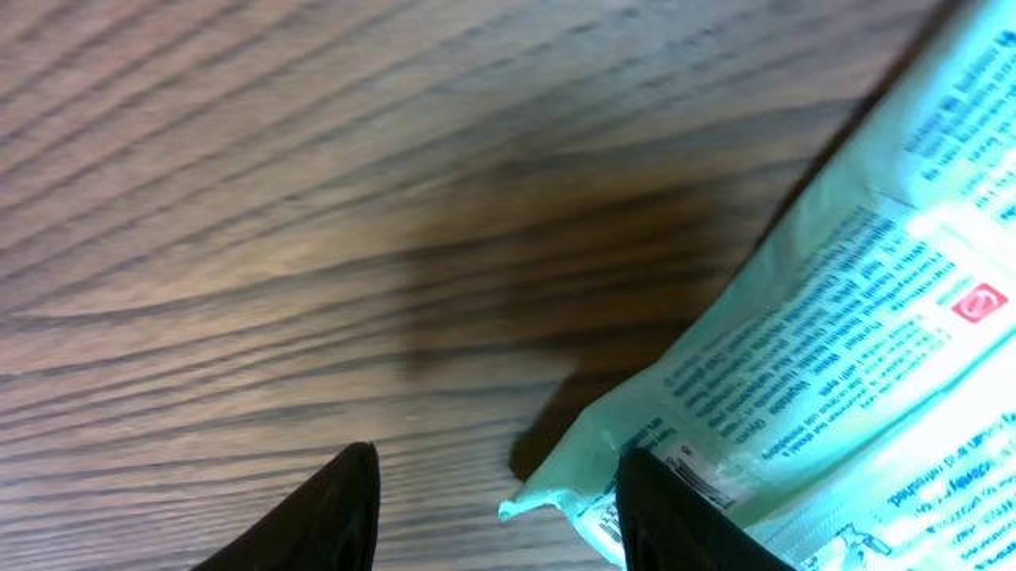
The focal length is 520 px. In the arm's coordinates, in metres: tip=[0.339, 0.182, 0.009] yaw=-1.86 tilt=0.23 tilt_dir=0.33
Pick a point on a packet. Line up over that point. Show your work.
Packet: at (859, 318)
Going straight down, the gripper lands at: (514, 422)
Error right in the image ~ 0.061 m
Error up in the image ~ 0.031 m
Image right, in the arm's axes = (cos(yaw), sin(yaw)) = (cos(-1.86), sin(-1.86)) = (-0.285, -0.958)
Image up, in the arm's axes = (-sin(yaw), cos(yaw)) = (0.958, -0.285)
Move = error right * image right + error up * image up = 0.061 * (-0.285, -0.958) + 0.031 * (0.958, -0.285) = (0.012, -0.067) m
Target = tip + move = (0.339, 0.182) + (0.012, -0.067) = (0.351, 0.115) m
Length of the move = sqrt(0.012**2 + (-0.067)**2) = 0.068 m
Lined up before the move (within 0.02 m)? 0.068 >= 0.02, so no
